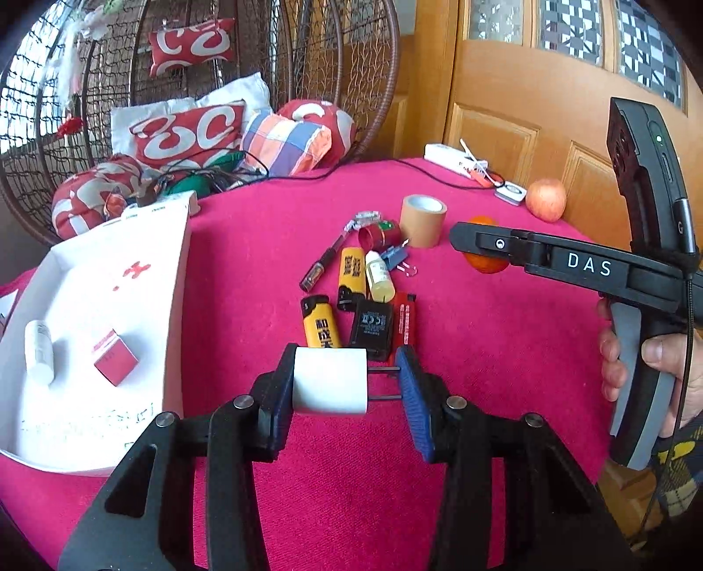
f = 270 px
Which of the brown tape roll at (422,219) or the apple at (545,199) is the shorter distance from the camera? Closer: the brown tape roll
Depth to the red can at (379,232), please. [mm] Around 276 mm.
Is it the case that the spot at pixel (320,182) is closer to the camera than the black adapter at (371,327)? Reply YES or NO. NO
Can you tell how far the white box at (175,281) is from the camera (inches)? Close to 7.3 in.
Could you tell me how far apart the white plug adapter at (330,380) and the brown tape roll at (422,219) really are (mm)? I'd say 231 mm.
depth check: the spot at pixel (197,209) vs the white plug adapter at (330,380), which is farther The spot at pixel (197,209) sits farther back.
